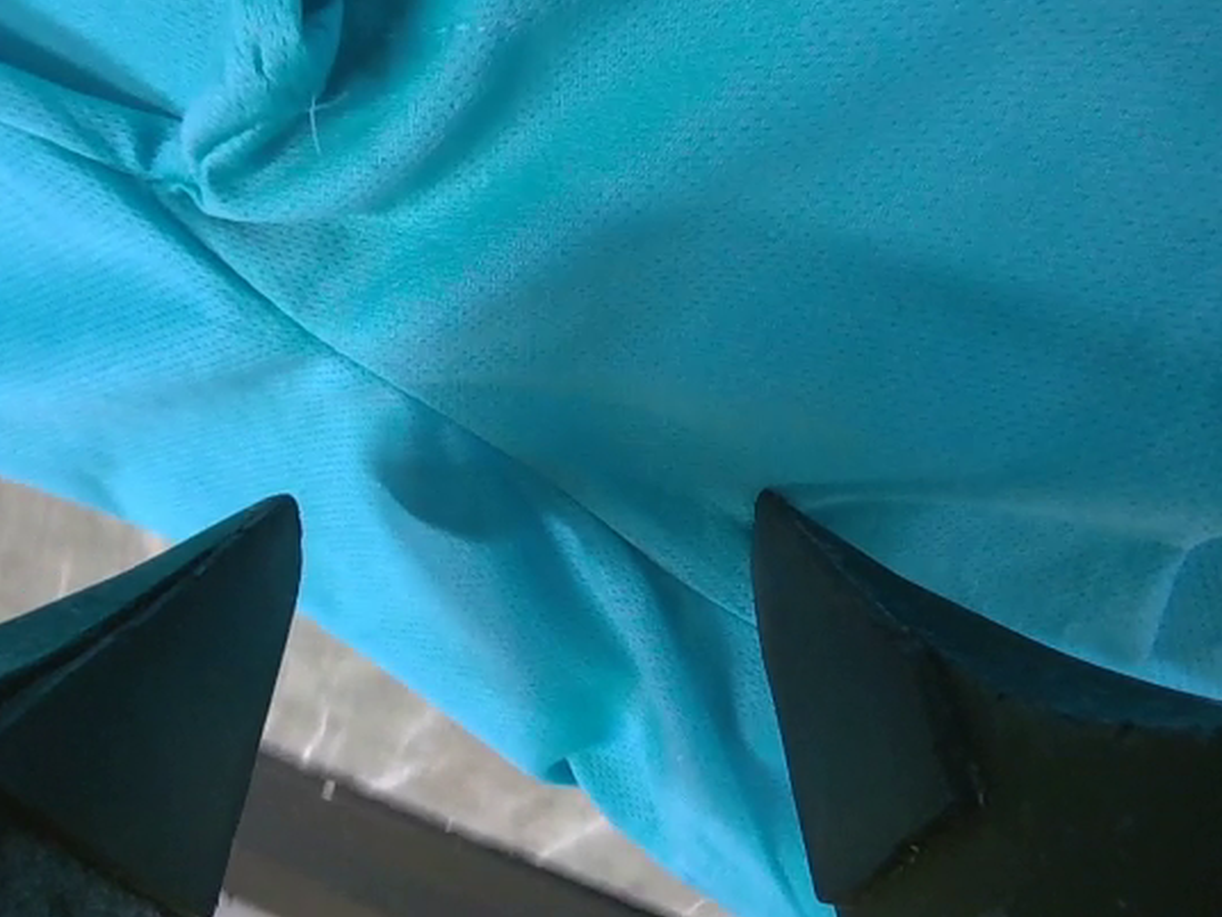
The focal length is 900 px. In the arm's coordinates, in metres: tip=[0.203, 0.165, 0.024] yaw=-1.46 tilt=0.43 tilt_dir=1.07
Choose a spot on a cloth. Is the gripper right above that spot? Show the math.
Cloth: pixel (518, 215)
Where the gripper would land: (548, 470)
Gap right in the picture ≈ -0.004 m
Gap up in the picture ≈ 0.048 m
Picture right, in the arm's axes = (cos(yaw), sin(yaw)) = (cos(-1.46), sin(-1.46)) = (0.111, -0.994)
Picture up, in the arm's axes = (-sin(yaw), cos(yaw)) = (0.994, 0.111)
Move = gap right · picture right + gap up · picture up = -0.004 · (0.111, -0.994) + 0.048 · (0.994, 0.111) = (0.047, 0.009) m
Target = tip + move = (0.203, 0.165) + (0.047, 0.009) = (0.250, 0.174) m
Length of the move = √(0.047² + 0.009²) = 0.048 m
Lined up (within 0.02 m)? 0.048 ≥ 0.02, so no
